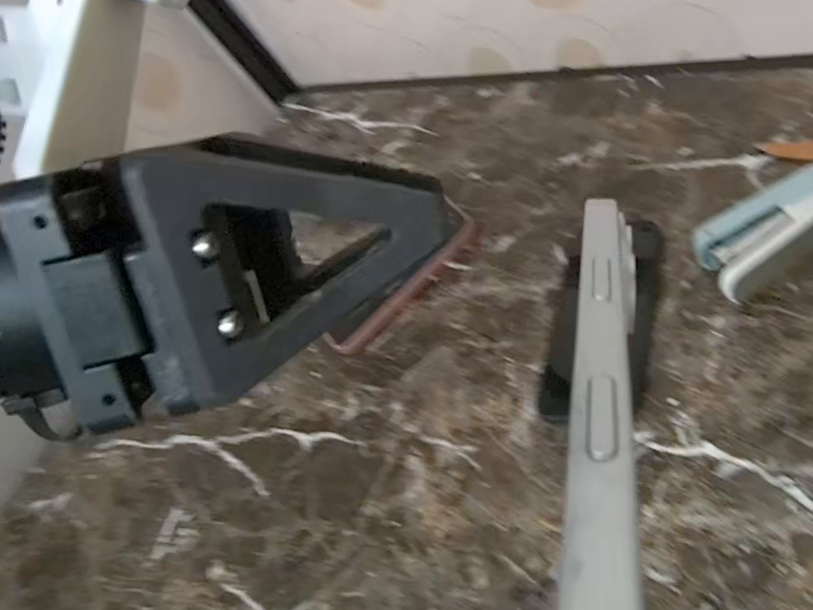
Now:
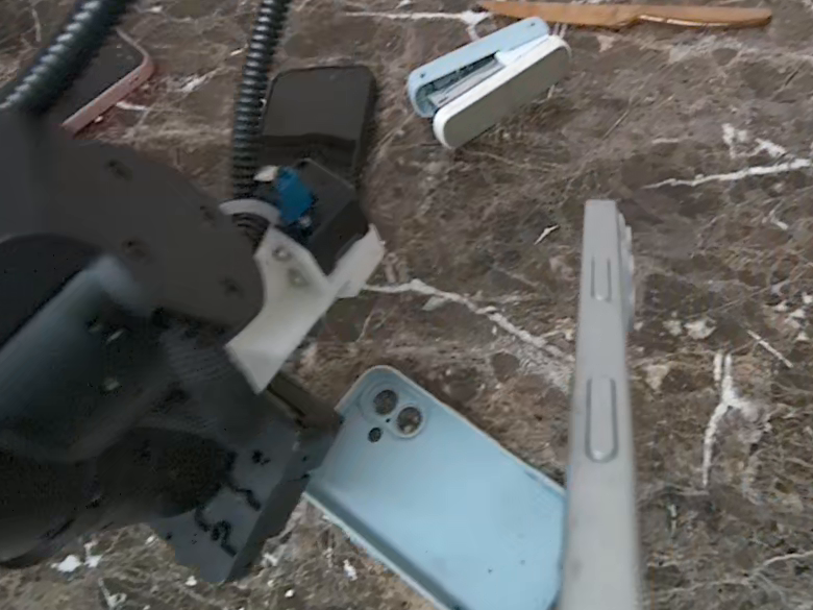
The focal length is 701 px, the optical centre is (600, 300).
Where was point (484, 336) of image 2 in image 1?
[779, 511]
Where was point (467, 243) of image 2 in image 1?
[757, 405]
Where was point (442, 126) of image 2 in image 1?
[731, 281]
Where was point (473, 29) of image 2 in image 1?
[755, 175]
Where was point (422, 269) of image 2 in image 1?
[714, 432]
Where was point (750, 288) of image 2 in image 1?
out of view
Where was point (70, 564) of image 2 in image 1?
out of view
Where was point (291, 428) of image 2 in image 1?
out of view
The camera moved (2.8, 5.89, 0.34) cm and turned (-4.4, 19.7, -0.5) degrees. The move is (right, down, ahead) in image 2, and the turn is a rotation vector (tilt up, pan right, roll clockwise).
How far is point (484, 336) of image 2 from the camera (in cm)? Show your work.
Match in image 1: (779, 511)
Lens distortion: small, but non-square pixels can throw off triangulation
Depth ~ 39.6 cm
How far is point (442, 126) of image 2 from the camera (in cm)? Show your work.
Match in image 1: (731, 281)
Lens distortion: small, but non-square pixels can throw off triangulation
Depth ~ 44.1 cm
